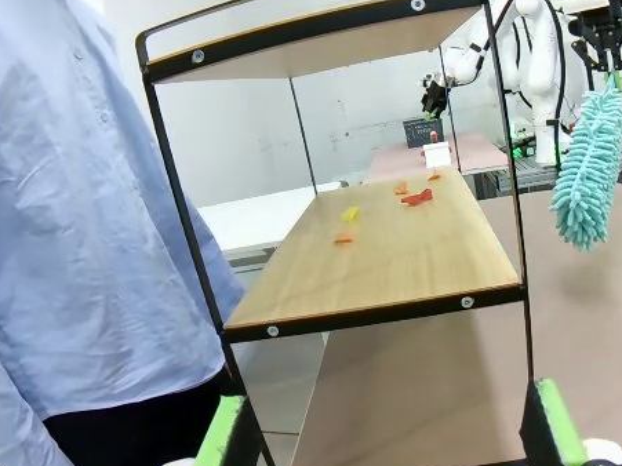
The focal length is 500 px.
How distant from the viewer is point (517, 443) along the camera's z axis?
359 mm

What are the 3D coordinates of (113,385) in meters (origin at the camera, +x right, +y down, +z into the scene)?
(-0.201, 0.149, 0.459)

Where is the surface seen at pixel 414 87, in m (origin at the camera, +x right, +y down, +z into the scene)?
(0.700, -1.019, 3.308)

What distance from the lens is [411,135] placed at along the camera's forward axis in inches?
89.50

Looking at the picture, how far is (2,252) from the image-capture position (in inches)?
15.46

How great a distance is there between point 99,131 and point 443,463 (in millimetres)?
471

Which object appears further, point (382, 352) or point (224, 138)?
point (224, 138)

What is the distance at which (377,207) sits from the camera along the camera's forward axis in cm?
53.4

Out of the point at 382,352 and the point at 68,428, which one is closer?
the point at 68,428

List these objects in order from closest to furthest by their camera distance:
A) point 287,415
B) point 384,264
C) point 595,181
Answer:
point 384,264
point 595,181
point 287,415

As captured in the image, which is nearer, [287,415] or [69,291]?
[69,291]

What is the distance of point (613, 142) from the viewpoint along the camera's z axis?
0.557 meters

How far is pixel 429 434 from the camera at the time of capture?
40.1 cm

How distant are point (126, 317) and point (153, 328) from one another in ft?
0.119

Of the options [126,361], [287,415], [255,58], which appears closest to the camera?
[255,58]

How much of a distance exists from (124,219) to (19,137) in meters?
0.150

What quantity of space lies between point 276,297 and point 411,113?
3209 mm

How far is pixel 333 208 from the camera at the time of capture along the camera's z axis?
58.0 centimetres

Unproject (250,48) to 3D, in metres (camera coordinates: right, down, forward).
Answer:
(-0.037, -0.107, 0.276)

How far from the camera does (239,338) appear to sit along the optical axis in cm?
33.4

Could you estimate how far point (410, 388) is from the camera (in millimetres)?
476

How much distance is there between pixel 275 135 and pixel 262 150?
0.161 metres

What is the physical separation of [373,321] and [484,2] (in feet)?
0.670
